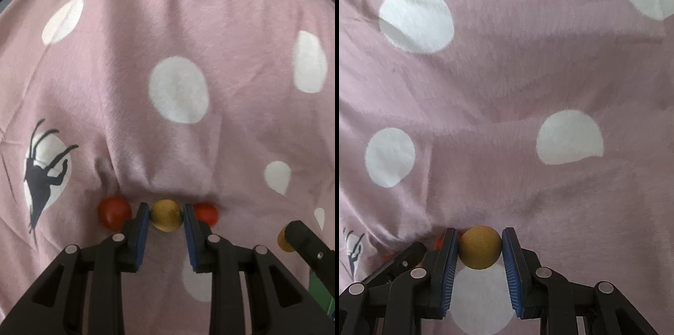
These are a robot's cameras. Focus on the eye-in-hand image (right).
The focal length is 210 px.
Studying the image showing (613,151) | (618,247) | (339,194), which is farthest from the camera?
(339,194)

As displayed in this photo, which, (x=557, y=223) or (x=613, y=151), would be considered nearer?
(x=557, y=223)

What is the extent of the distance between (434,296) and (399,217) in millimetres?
155

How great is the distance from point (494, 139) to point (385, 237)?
15.8 centimetres

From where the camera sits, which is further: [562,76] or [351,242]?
[351,242]

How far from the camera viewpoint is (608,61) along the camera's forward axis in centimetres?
14.6

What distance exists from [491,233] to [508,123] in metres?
0.122

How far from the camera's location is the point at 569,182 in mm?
156

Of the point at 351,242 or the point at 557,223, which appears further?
the point at 351,242

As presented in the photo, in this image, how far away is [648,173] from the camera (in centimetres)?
12.8

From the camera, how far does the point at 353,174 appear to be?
7.76 inches

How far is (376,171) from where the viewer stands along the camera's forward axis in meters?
0.205

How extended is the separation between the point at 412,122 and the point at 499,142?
0.322ft

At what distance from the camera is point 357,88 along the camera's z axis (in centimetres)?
17.6

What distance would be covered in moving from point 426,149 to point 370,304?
0.578 ft

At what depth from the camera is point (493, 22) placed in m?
0.129

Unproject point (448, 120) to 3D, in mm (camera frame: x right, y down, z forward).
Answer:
(-59, -49, 205)

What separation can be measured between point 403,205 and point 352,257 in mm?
104

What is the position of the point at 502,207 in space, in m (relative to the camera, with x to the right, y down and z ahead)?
(-0.003, 0.032, 0.166)

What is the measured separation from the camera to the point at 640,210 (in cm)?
12.0

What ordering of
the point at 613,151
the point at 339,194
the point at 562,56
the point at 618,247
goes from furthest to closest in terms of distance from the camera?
the point at 339,194 > the point at 613,151 > the point at 562,56 > the point at 618,247

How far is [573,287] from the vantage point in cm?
7.4

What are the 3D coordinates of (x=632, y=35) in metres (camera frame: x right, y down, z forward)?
(0.108, -0.109, 0.123)
